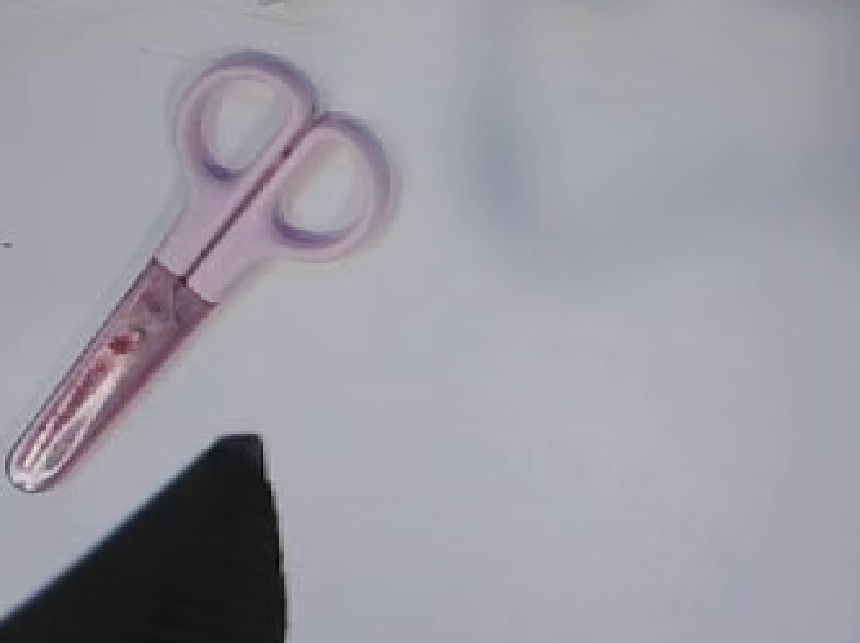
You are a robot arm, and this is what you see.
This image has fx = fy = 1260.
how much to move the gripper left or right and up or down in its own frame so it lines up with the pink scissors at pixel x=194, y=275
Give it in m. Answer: 0.090 m to the left and 0.068 m down.
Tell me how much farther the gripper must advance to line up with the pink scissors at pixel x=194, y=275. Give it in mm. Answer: 170 mm.
